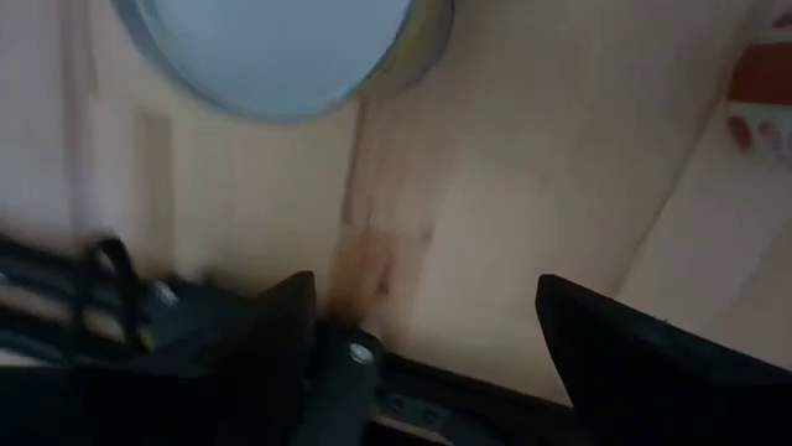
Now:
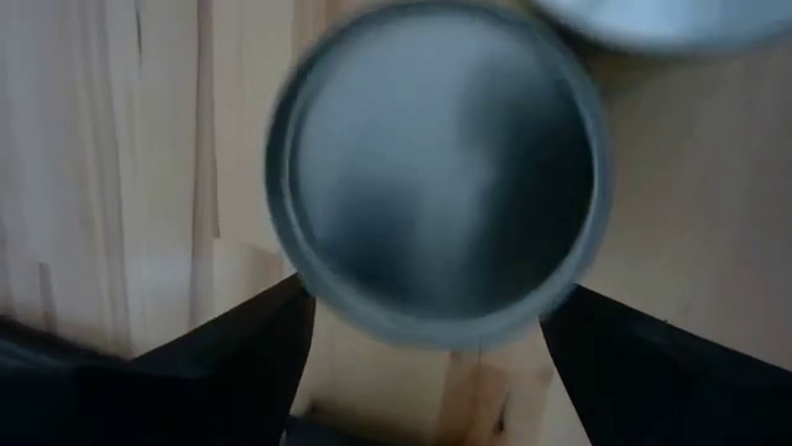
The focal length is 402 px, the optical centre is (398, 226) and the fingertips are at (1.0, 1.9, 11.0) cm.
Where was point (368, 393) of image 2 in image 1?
[263, 260]
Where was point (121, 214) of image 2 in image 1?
out of view
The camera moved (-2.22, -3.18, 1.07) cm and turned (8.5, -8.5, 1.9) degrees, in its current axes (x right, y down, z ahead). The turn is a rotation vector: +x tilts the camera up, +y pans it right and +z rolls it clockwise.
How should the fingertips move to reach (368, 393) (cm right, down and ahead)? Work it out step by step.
In image 1: (263, 260)
Lens distortion: small
Without the rotation = (263, 260) rotated by (-8.5, 8.5, -1.9) degrees = (326, 322)
Shift in y = 322 - 393 = -71 px
Pixels from centre = 322 - 226 = 96 px
Depth = (focal length * move down - pixels from centre * move ahead) / shift = (402 * (-3.18) - 96 * 1.07) / (-71) = (-1278.36 - 102.72) / (-71) = -1381.08 / (-71) = 19.5 cm
Right of the camera = (x - centre x) * depth / focal length = (368 - 398) * 19.5 / 402 = -1.5 cm
Down from the camera = (y - centre y) * depth / focal length = (393 - 226) * 19.5 / 402 = 8.1 cm
From the fingertips = (right, down, depth) - fingertips = (-1.5, 8.1, 19.5) - (1.0, 1.9, 11.0) = (-2.5, 6.2, 8.5) cm
If I closed now, would that point be between the fingertips? no
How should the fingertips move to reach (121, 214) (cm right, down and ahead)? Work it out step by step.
In image 1: out of view, so can't triangulate
Depth ≈ 21.4 cm
Right of the camera ≈ -14.9 cm
Down from the camera ≈ -0.6 cm
From the fingertips = (right, down, depth) - fingertips = (-14.9, -0.6, 21.4) - (1.0, 1.9, 11.0) = (-15.9, -2.5, 10.4) cm
If I closed now, would that point be between the fingertips? no
